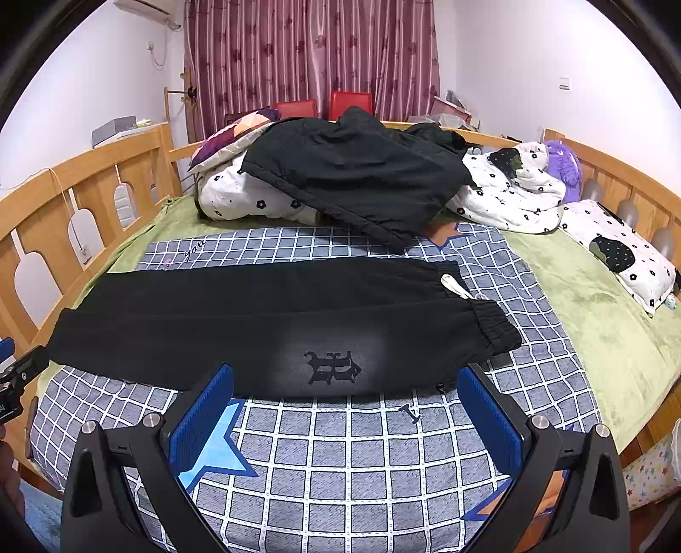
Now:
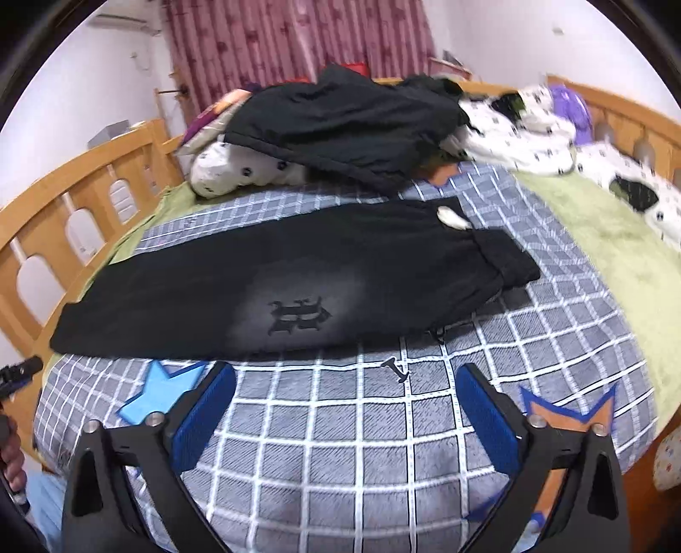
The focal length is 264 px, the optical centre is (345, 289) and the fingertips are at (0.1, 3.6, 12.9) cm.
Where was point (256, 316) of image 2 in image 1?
[294, 364]
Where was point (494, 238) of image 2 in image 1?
[489, 311]
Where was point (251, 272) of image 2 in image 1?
[281, 319]
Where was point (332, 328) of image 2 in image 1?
[364, 381]
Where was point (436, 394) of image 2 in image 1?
[440, 432]
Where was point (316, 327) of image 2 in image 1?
[351, 379]
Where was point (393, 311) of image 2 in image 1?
[410, 369]
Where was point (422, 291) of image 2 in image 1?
[432, 354]
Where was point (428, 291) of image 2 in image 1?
[436, 354]
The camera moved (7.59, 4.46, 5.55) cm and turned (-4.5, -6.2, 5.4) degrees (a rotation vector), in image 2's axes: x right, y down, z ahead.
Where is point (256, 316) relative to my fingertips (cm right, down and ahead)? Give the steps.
Match in image 1: (294, 364)
Lens distortion: small
Corrected for the turn = (294, 364) rotated by (4.5, 6.2, -5.4) degrees = (330, 344)
Disparity in x = 330 - 256 = 74 px
Pixels from centre = 330 - 345 = -15 px
Depth = (focal length * move right - pixels from centre * move ahead) / disparity = (264 * 7.59 - (-15) * 5.55) / 74 = (2003.76 - (-83.25)) / 74 = 2087.01 / 74 = 28.2 cm
Right of the camera ~ -10.0 cm
Down from the camera ~ 3.0 cm
Offset = (right, down, depth) - fingertips = (-10.0, 3.0, 28.2) - (0.1, 3.6, 12.9) = (-10.1, -0.6, 15.3) cm
Would closing now pinch that exact spot? no
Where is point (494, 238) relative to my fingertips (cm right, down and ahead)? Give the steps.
Match in image 1: (489, 311)
Lens distortion: too large to triangulate
Estimated depth ~ 27.4 cm
Right of the camera ~ 17.8 cm
Down from the camera ~ -6.1 cm
Offset = (right, down, depth) - fingertips = (17.8, -6.1, 27.4) - (0.1, 3.6, 12.9) = (17.7, -9.7, 14.5) cm
Would closing now pinch that exact spot? no
